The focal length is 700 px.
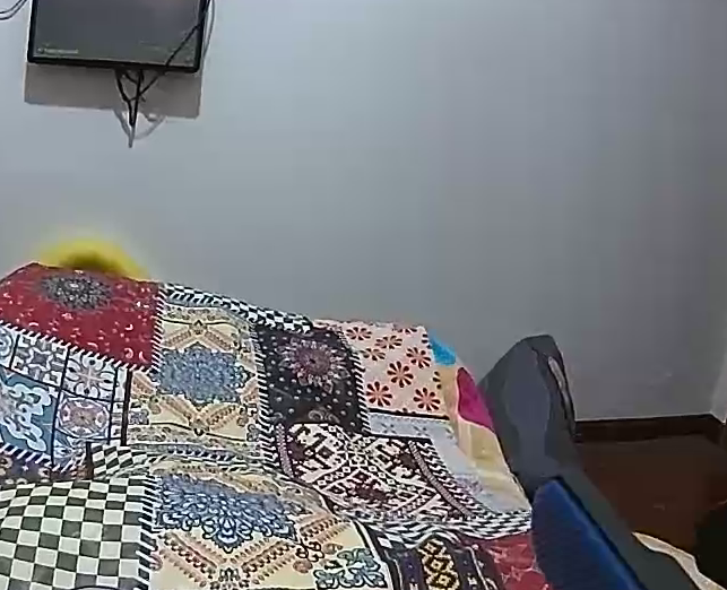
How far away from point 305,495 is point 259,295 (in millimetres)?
1143

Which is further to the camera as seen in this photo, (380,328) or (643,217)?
(643,217)

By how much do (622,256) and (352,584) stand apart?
174.3cm

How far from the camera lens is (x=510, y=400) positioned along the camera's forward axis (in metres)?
1.759

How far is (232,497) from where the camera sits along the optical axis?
53.8 centimetres

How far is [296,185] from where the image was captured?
5.466 feet

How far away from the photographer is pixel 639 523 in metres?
1.726

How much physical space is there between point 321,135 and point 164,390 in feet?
3.172

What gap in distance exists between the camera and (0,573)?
0.388 metres

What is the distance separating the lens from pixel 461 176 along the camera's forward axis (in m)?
1.773

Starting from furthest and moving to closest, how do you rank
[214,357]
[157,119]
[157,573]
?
[157,119], [214,357], [157,573]

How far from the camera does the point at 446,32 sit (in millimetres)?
1653

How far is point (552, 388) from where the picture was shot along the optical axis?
1.775 metres

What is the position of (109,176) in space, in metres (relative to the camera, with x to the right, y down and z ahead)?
(-0.592, -0.280, 1.538)

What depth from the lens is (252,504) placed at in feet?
1.760

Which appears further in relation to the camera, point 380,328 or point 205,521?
point 380,328

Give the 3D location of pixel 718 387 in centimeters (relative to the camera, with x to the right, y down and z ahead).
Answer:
(129.6, 32.9, 226.7)

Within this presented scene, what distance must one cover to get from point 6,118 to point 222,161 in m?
0.529

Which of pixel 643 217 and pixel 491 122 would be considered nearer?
pixel 491 122

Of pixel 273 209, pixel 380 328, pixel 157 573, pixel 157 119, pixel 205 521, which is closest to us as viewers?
pixel 157 573

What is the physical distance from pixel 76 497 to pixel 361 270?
4.373 ft

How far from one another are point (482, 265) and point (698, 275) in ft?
2.676

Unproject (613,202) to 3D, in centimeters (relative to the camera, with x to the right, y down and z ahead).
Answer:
(73.3, -25.9, 192.1)
